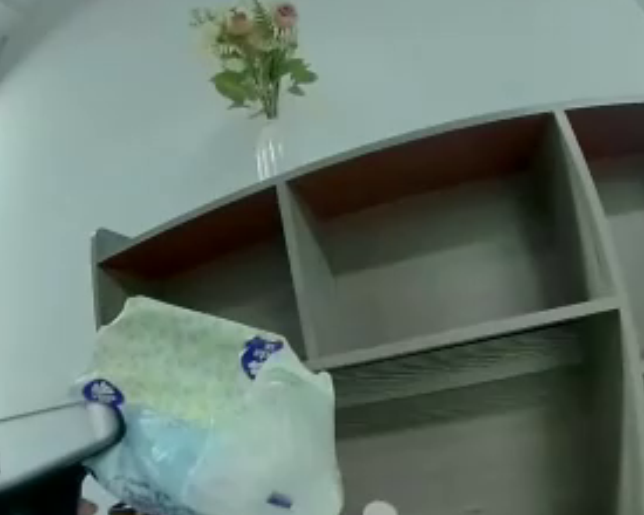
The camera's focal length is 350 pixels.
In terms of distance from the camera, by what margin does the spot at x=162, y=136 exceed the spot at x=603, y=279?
420 millimeters
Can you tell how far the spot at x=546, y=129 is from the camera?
371 millimeters
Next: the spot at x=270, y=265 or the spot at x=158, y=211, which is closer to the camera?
the spot at x=270, y=265
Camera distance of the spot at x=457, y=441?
386 millimeters
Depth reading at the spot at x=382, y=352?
327 millimeters
